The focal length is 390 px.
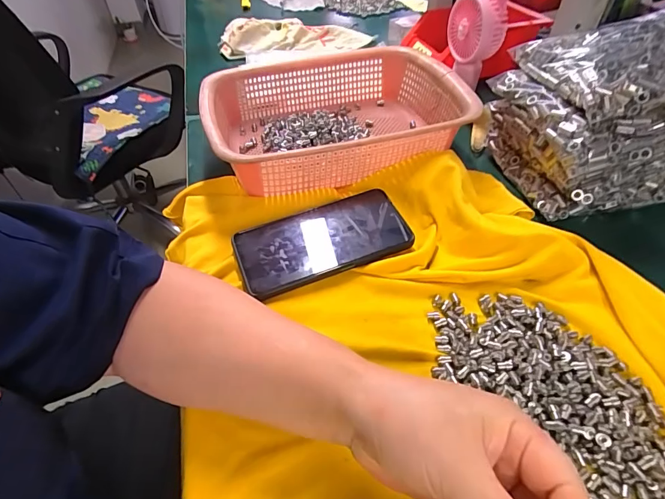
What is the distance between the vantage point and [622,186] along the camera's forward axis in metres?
0.40

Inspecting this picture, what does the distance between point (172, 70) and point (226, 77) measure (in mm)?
695

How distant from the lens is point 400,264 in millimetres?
356

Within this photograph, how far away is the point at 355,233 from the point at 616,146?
0.23m

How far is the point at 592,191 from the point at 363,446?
0.33 metres

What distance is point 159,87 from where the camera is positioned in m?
1.29

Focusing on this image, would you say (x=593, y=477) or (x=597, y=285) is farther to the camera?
(x=597, y=285)

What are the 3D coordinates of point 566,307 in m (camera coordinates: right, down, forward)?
(0.196, 0.049, 0.339)

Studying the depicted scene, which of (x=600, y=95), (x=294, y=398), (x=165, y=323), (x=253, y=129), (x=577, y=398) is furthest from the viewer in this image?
(x=253, y=129)

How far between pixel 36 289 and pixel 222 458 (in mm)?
154

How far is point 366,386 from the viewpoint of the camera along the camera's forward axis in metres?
0.20

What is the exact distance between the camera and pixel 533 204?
16.50 inches

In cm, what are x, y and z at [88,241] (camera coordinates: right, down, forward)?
(-15.2, -0.5, 23.1)

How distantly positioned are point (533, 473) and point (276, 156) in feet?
0.98

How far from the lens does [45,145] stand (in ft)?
3.23

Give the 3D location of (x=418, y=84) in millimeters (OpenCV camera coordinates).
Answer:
(112, -220, 525)

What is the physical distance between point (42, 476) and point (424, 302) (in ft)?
0.93

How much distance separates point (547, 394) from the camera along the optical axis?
0.28 m

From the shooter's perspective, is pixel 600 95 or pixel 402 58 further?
pixel 402 58

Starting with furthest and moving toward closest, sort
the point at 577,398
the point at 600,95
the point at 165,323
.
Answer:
the point at 600,95 > the point at 577,398 > the point at 165,323

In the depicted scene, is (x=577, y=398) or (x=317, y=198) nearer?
(x=577, y=398)

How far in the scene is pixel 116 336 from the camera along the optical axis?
0.25m

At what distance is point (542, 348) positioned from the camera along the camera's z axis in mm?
301
